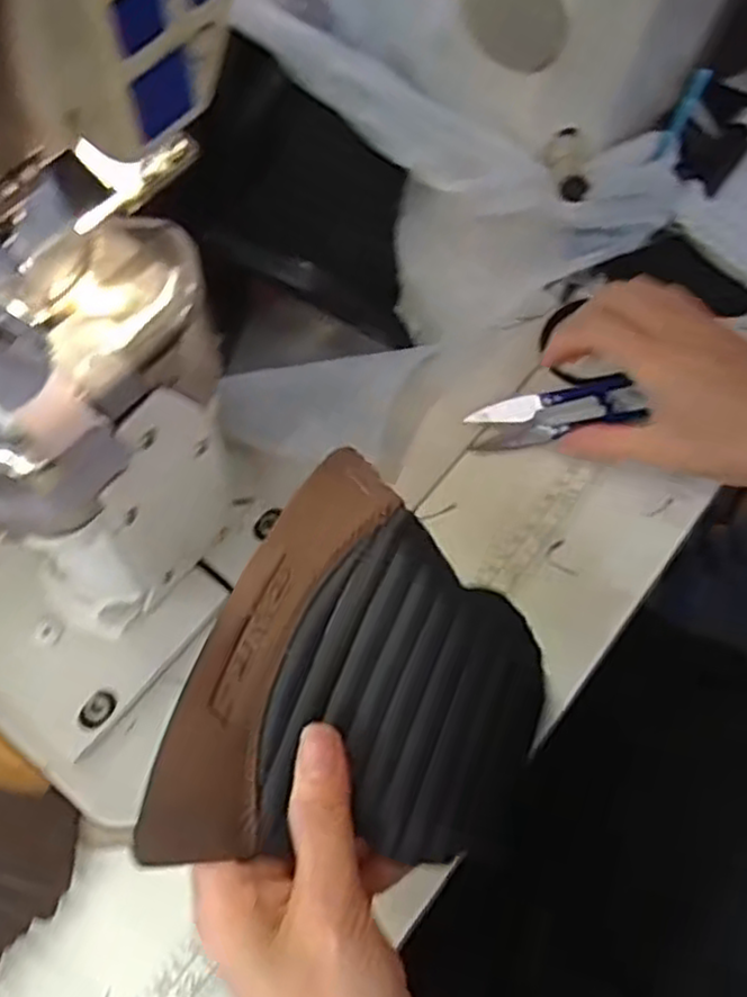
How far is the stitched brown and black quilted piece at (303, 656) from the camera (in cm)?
28.3
